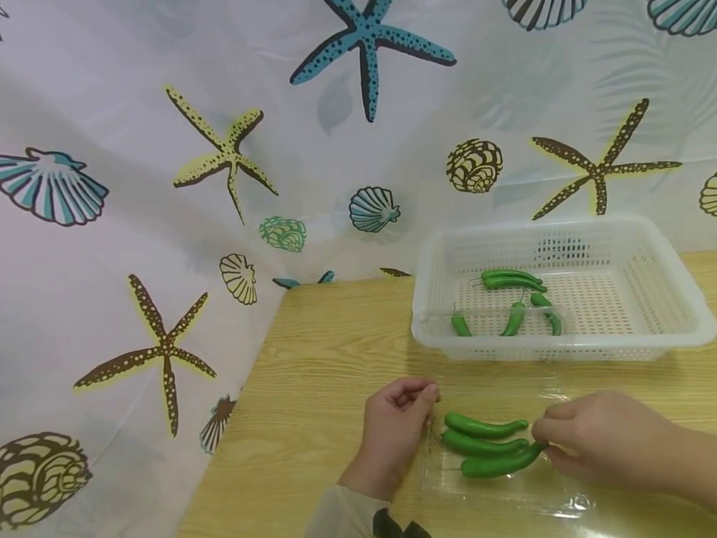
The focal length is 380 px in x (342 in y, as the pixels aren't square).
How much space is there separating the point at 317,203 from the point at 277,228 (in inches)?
3.80

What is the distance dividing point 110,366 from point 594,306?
0.639 metres

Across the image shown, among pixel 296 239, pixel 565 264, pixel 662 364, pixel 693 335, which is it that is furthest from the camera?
pixel 296 239

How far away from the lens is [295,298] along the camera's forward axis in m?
0.789

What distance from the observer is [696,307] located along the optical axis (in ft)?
1.325

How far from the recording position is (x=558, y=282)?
60.7cm

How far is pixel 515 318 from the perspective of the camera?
0.562m

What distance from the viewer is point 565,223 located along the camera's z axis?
58.9 cm

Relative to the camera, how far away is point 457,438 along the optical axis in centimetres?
45.7

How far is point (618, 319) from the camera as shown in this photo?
524 mm

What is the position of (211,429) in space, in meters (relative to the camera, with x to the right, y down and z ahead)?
(-0.210, 0.256, 0.565)

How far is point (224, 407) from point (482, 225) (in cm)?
51.7

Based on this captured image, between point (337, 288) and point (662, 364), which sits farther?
point (337, 288)

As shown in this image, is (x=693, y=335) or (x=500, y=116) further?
(x=500, y=116)

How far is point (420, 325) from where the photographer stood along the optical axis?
0.519 metres

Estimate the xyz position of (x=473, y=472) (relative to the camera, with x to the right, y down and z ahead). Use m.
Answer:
(0.125, 0.247, 0.404)

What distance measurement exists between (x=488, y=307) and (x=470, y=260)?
0.338 feet

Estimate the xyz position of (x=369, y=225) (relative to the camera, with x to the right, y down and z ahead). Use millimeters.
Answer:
(20, -82, 646)

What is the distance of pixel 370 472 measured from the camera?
0.403 meters

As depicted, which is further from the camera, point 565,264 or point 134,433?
point 565,264

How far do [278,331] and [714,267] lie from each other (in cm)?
73.9

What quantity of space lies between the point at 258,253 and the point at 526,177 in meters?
0.466

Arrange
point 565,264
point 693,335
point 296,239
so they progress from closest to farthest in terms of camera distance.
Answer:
point 693,335, point 565,264, point 296,239
